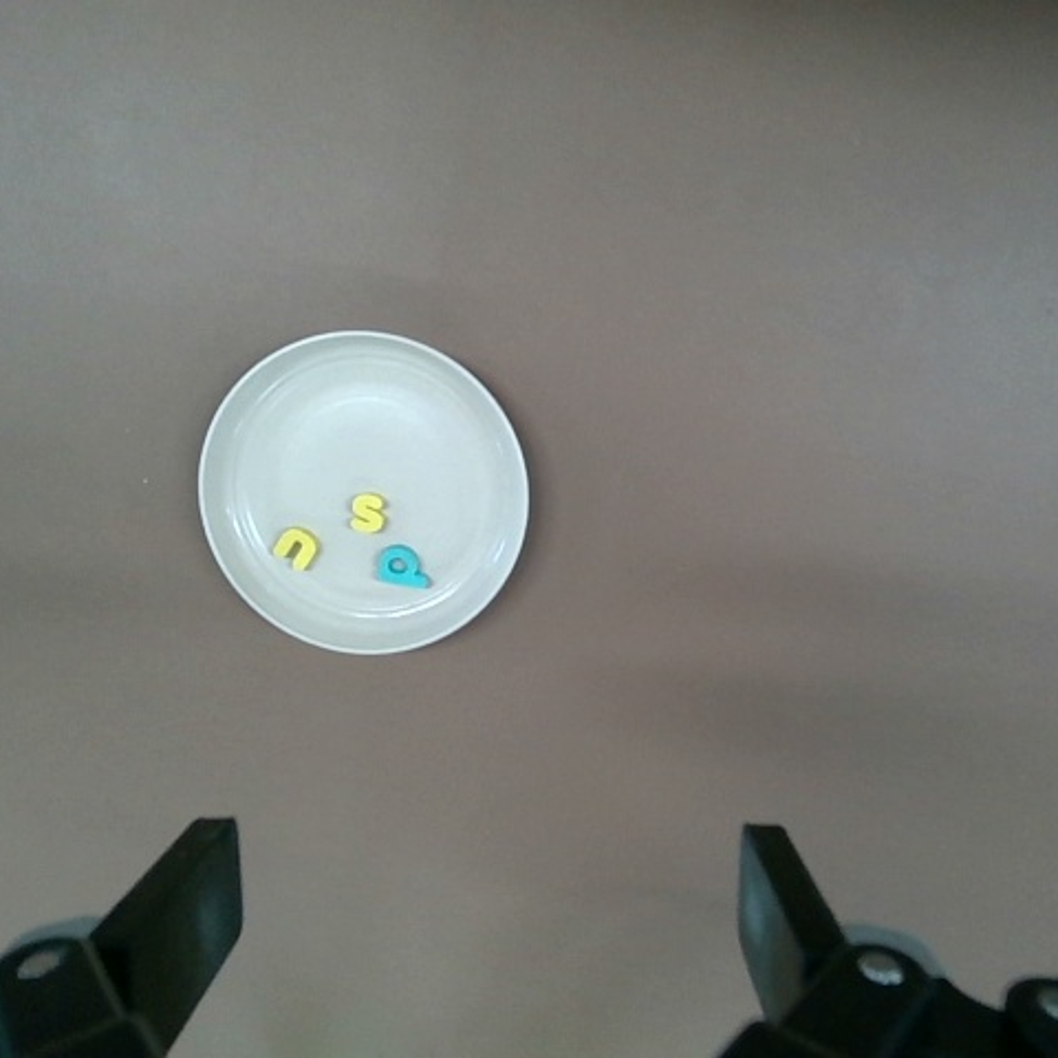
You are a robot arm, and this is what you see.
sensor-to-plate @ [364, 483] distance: 0.533 metres
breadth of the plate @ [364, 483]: 0.198 metres
